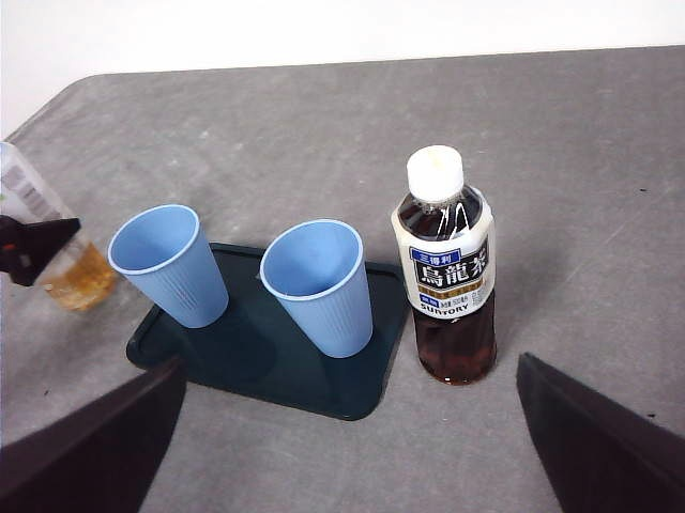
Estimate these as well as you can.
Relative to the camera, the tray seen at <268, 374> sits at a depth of 43 centimeters.
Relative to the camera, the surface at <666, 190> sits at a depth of 48 centimeters.
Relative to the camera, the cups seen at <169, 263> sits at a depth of 41 centimeters.
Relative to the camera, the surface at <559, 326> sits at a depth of 41 centimeters.
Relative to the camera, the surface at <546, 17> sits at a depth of 66 centimeters.
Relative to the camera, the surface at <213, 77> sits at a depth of 85 centimeters.
